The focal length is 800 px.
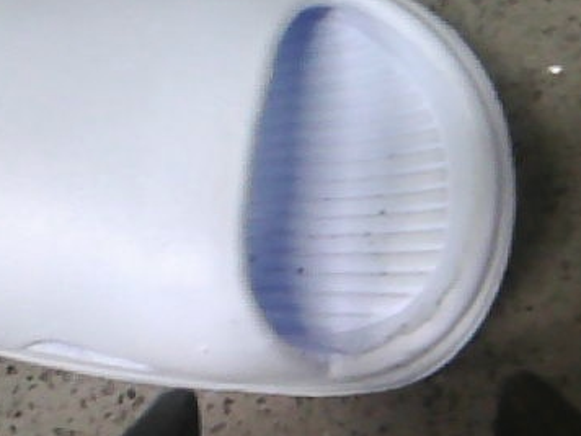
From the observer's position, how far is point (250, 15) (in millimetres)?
165

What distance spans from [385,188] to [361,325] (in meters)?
0.030

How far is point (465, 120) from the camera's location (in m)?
0.155

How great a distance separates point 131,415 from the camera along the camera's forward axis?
19.6 cm

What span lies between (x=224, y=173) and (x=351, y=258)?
0.033 meters

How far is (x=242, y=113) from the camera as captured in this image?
15.7 cm

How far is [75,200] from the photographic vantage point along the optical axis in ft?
0.509

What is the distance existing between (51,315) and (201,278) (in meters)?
0.031

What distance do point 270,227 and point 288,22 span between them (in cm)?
4.3

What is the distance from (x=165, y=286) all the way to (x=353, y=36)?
0.069 metres

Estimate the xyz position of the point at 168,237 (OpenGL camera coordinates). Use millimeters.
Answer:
(-23, -4, -153)

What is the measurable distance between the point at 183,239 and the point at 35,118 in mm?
37

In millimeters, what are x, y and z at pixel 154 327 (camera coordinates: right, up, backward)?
(-26, -21, -156)

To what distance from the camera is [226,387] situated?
0.173 metres

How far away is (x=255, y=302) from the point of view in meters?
0.152

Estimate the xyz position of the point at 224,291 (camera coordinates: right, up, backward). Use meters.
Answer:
(-0.012, -0.014, -0.152)

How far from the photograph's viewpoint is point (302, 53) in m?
0.176

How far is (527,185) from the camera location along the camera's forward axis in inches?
6.89

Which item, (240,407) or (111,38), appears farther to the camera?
(240,407)

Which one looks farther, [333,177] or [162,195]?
[333,177]

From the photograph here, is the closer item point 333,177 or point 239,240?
point 239,240
